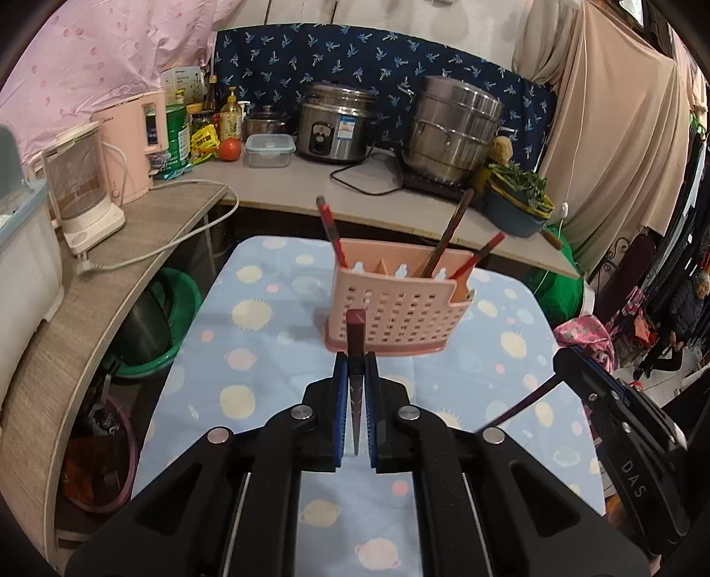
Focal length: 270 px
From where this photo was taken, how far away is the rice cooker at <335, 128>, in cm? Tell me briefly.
The z-distance from the camera to the rice cooker at <335, 128> is 71.5 centimetres.
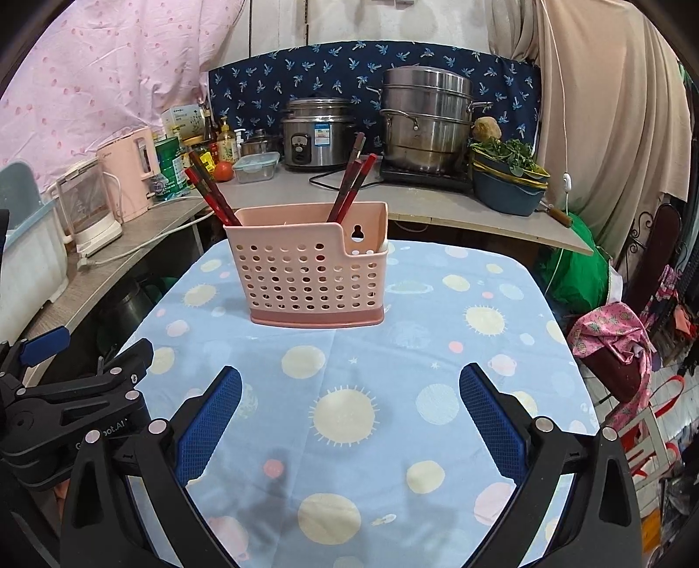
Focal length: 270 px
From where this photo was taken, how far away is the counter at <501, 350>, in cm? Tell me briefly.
The z-distance from the camera to the counter at <501, 350> is 31.2 centimetres.
